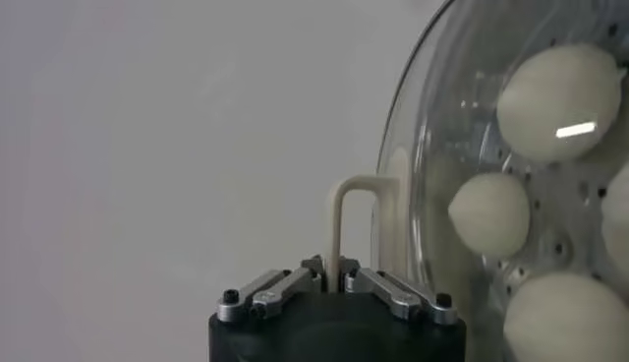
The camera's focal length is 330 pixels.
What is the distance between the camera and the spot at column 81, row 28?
The spot at column 81, row 28 sits about 53.1 cm away.
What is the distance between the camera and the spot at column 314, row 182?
The spot at column 314, row 182 sits about 53.9 cm away.
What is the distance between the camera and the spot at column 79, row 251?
The spot at column 79, row 251 sits about 52.1 cm away.
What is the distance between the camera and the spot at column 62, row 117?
The spot at column 62, row 117 sits about 52.4 cm away.
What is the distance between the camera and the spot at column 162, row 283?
The spot at column 162, row 283 sits about 52.6 cm away.
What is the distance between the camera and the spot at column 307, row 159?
The spot at column 307, row 159 sits about 54.2 cm away.
